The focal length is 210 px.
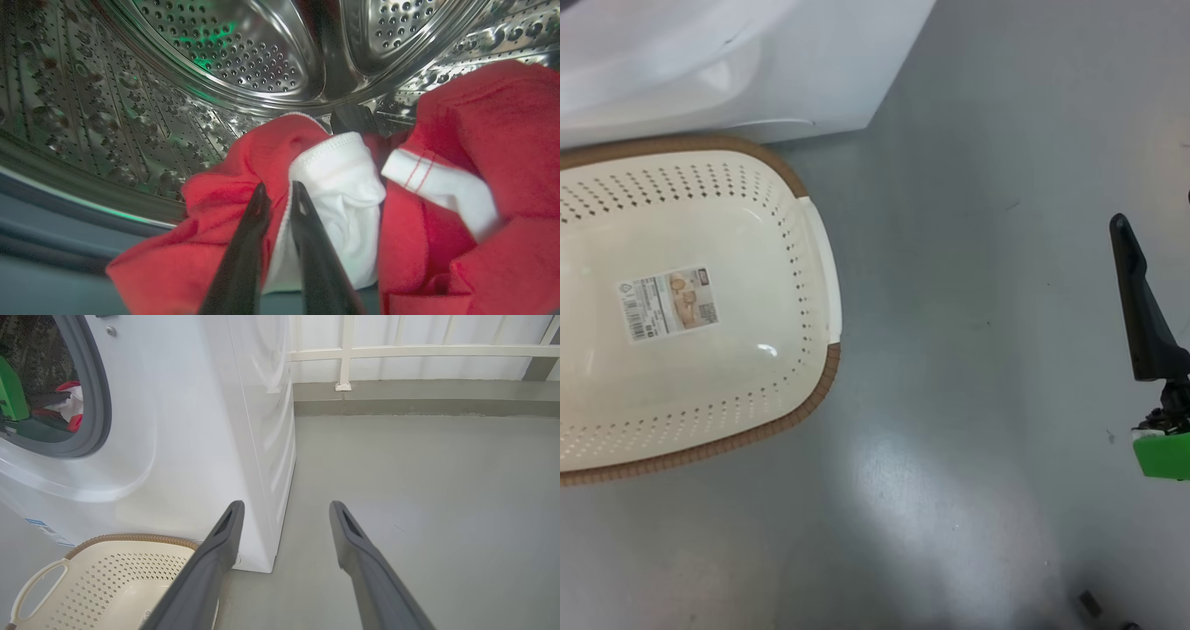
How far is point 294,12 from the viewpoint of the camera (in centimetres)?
27.4

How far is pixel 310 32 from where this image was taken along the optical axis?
29.2 centimetres

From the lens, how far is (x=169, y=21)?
28.6cm

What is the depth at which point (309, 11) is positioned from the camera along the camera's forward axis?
0.27m

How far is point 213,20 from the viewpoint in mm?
288

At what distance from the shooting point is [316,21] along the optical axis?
0.28m

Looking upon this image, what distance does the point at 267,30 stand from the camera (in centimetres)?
29.4

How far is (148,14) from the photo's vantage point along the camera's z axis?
27.8cm

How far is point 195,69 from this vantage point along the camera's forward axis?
33.3cm
